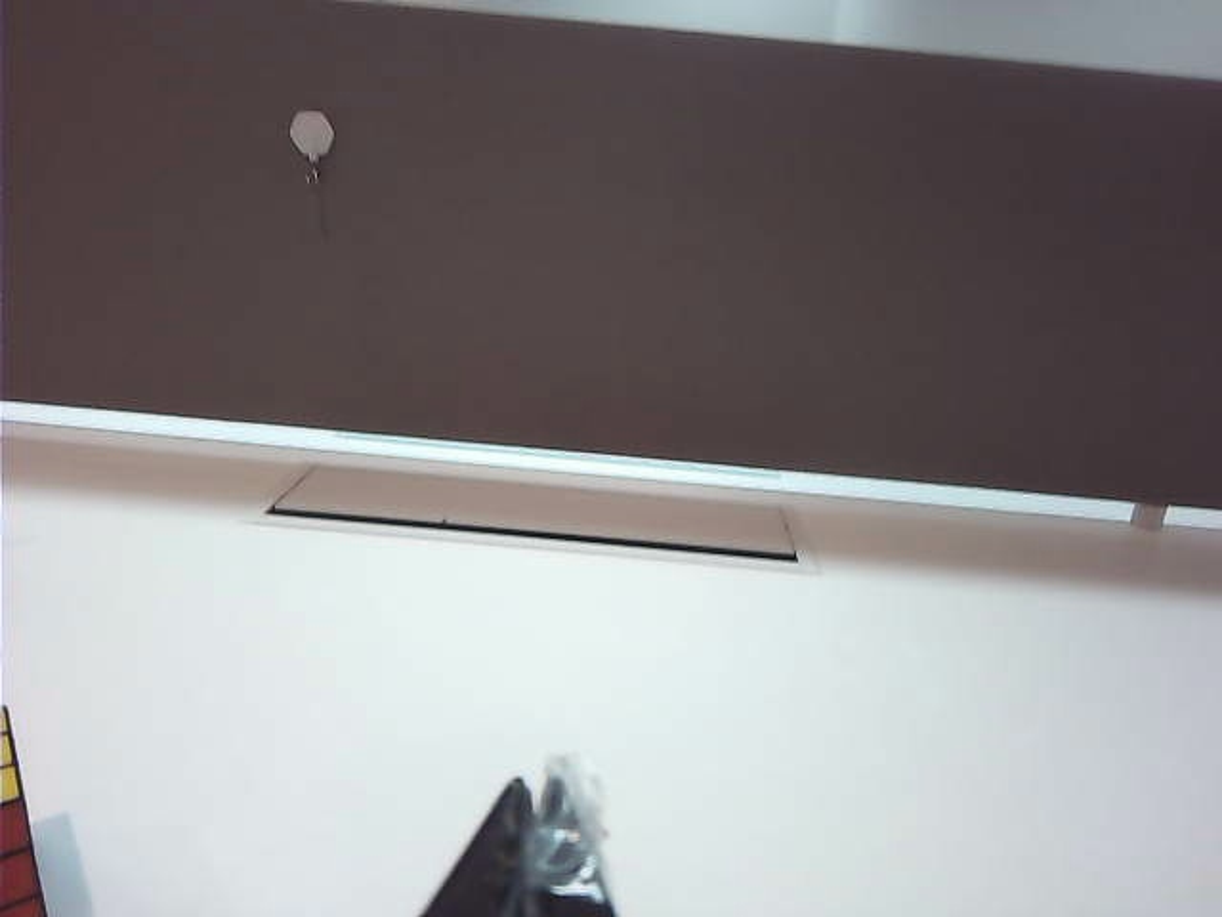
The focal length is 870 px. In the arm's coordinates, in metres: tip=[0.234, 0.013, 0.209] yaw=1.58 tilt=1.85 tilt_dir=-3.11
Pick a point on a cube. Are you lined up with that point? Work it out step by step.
Cube: pixel (14, 841)
Spot straight below the gripper: below the image
Offset right in the image ≈ -0.170 m
Offset up in the image ≈ 0.139 m
Image right, in the arm's axes = (cos(yaw), sin(yaw)) = (cos(1.58), sin(1.58)) = (-0.009, 1.000)
Image up, in the arm's axes = (-sin(yaw), cos(yaw)) = (-1.000, -0.009)
Move = offset right * image right + offset up * image up = -0.170 * (-0.009, 1.000) + 0.139 * (-1.000, -0.009) = (-0.137, -0.171) m
Target = tip + move = (0.234, 0.013) + (-0.137, -0.171) = (0.097, -0.158) m
Distance to move = sqrt((-0.137)^2 + (-0.171)^2) = 0.219 m
Lined up (within 0.02 m)? 0.219 >= 0.02, so no
